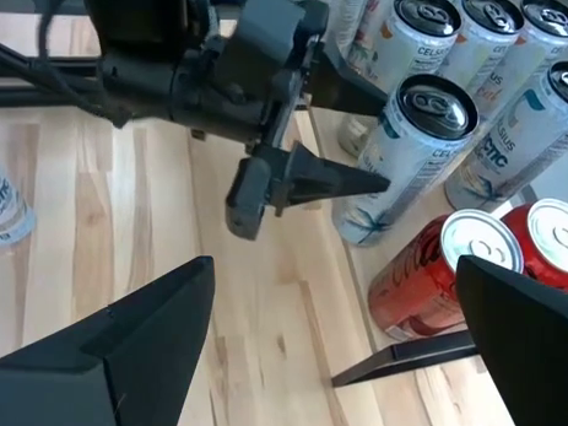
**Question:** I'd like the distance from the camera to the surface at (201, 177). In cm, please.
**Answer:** ~54.2 cm.

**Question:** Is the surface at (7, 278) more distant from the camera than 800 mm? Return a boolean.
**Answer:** False

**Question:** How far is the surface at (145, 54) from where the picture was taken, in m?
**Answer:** ~0.254 m.

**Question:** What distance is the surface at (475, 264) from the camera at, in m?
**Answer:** ~0.096 m.

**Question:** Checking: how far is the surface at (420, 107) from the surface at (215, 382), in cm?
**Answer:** ~34.2 cm.

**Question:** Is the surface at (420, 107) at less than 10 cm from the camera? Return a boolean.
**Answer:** False

